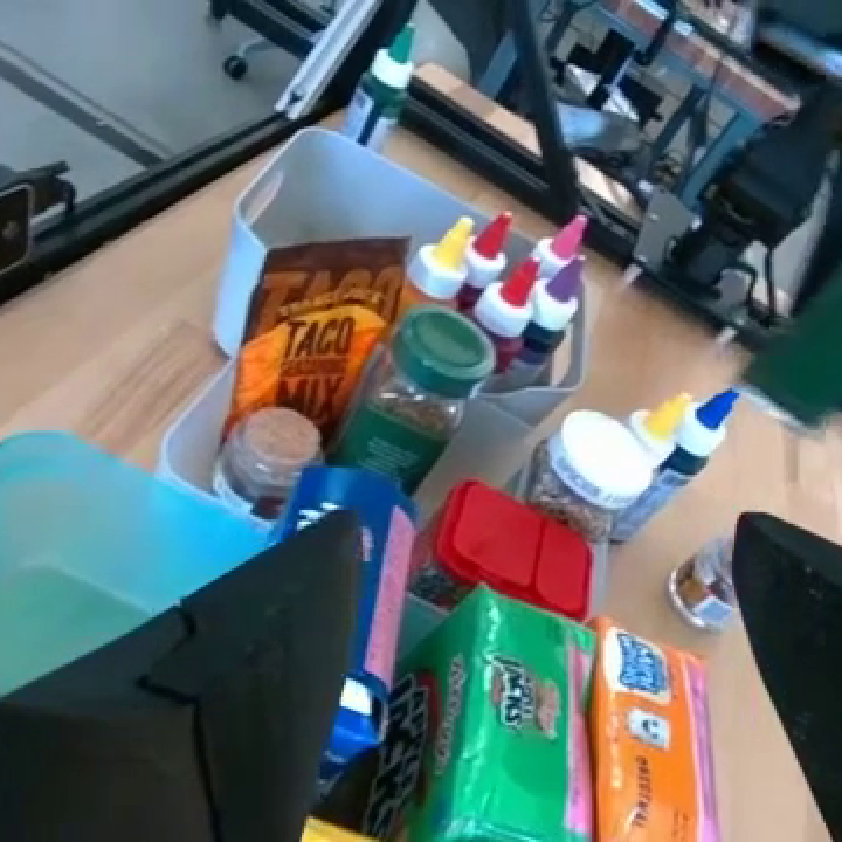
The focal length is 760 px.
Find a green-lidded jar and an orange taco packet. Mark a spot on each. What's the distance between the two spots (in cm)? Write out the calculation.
Green-lidded jar: pixel (433, 363), depth ≈ 30.7 cm
Orange taco packet: pixel (326, 302), depth ≈ 31.7 cm
Gap in the image plane ≈ 5.2 cm
Depth gap = 31.7 − 30.7 = 1.0 cm
Total distance = √(gap in the image plane² + depth gap²) = √(5.2² + 1.0²) = 5.3 cm
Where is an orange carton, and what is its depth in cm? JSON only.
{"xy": [653, 735], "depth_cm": 21.0}
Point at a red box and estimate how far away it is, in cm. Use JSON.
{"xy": [492, 546], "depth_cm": 29.0}
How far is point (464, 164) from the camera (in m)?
0.704
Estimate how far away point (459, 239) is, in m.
0.372
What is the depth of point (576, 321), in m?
0.441
